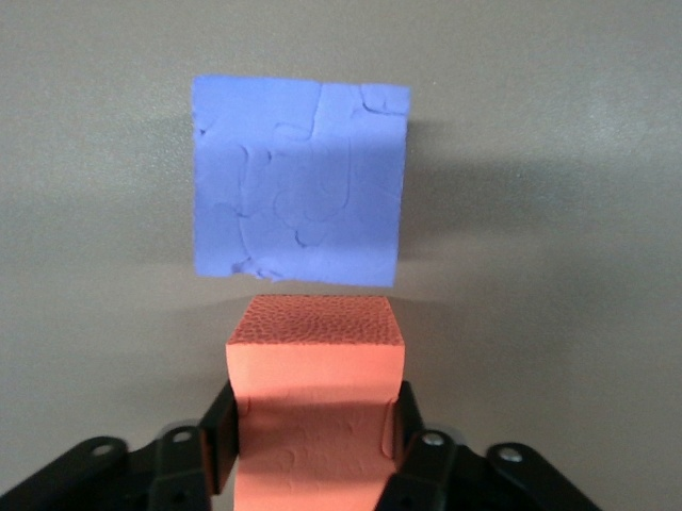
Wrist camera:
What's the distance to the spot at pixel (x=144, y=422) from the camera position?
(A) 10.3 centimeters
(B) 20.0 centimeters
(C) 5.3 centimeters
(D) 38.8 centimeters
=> B
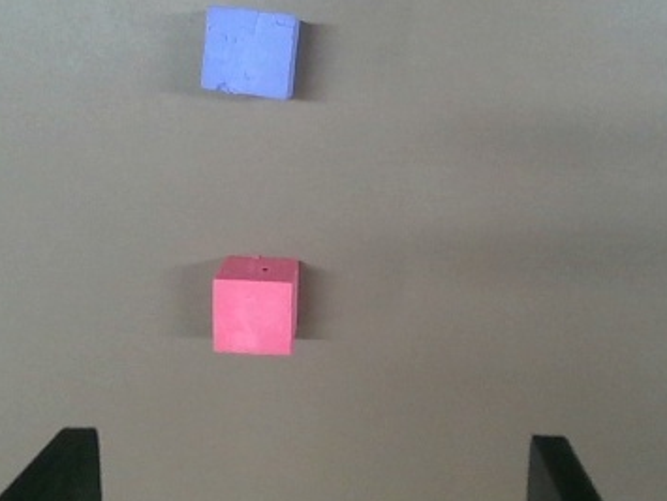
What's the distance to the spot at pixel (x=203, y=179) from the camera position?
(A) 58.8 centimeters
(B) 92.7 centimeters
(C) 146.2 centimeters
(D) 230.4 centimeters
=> A
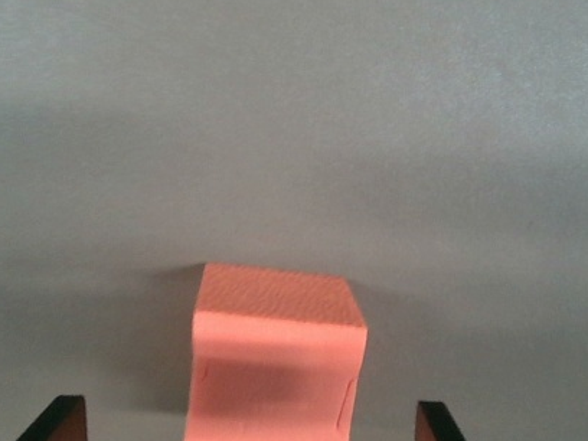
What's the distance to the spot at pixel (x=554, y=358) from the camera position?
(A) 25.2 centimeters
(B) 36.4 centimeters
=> A
